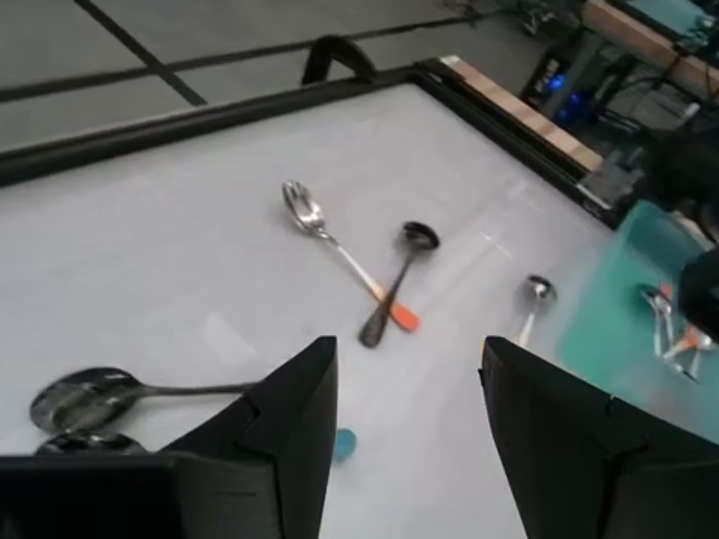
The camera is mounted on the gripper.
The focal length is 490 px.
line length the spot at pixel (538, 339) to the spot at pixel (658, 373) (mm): 126
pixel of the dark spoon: (375, 327)
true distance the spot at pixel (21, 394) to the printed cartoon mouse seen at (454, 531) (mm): Not in this picture.
